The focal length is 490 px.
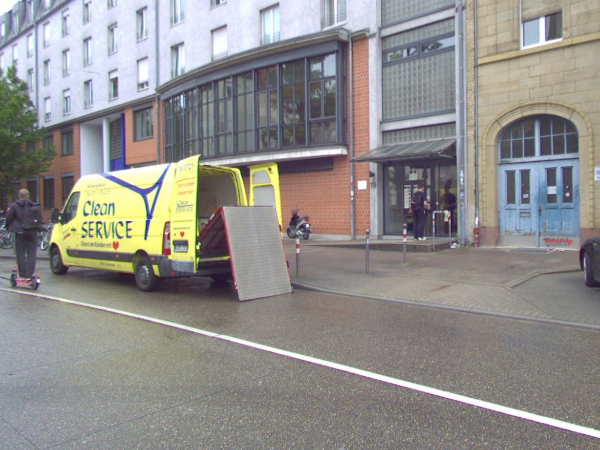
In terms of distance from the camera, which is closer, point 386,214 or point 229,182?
point 229,182

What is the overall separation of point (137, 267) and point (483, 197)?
961 cm

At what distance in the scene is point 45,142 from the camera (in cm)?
3580

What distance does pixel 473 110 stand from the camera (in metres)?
14.1

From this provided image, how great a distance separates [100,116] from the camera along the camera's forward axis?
3189 cm

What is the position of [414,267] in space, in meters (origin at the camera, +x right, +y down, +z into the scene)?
(2.68, 0.97, 11.18)

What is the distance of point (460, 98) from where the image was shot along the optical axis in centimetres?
1415

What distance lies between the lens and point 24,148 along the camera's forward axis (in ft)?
115

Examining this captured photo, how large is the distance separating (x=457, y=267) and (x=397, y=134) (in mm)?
6927

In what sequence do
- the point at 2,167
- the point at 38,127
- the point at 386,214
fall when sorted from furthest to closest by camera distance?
the point at 38,127 → the point at 2,167 → the point at 386,214

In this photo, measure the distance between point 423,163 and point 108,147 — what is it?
2358 cm

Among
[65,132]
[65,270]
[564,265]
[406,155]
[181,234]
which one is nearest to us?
[181,234]

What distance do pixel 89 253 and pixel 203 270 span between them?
3.44m

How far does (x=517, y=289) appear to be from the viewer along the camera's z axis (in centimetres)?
844

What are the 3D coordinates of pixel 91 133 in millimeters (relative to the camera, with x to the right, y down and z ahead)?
(-14381, -6242, 35372)

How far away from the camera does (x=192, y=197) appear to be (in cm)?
858

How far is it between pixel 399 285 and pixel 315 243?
8483mm

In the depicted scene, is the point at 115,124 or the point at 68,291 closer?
the point at 68,291

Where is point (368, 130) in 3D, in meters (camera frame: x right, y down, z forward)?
(2.43, -3.25, 16.96)

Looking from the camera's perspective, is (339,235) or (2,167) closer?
(339,235)

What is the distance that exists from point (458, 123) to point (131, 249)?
9.90 metres

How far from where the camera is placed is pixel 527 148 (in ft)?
53.6

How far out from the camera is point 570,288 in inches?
326
